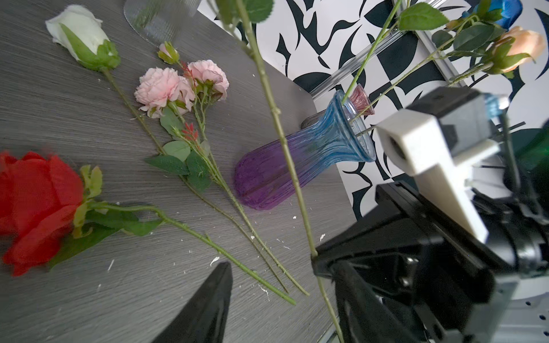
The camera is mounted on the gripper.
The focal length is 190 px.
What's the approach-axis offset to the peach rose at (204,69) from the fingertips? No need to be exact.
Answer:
Estimated 304 millimeters.
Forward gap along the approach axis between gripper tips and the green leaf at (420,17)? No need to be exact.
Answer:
Still 188 millimeters.
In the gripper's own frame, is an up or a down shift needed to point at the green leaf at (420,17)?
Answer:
Move up.
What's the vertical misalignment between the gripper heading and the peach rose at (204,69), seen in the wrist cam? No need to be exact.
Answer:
It's 76 millimeters up.
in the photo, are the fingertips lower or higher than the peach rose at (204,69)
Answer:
In the photo, the fingertips appear lower than the peach rose at (204,69).
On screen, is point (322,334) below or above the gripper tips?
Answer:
Point (322,334) appears below the gripper tips in the picture.
